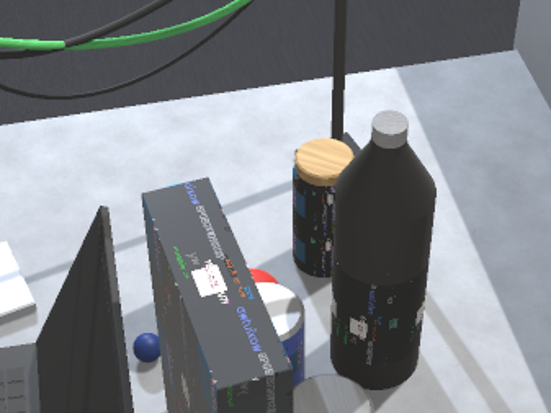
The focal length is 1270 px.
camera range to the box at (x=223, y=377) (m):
0.89
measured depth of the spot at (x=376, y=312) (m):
1.16
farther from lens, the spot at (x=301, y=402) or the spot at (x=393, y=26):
spot at (x=393, y=26)
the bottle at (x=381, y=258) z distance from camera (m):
1.11
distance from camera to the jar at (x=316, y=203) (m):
1.26
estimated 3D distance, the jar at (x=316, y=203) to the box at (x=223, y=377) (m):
0.40
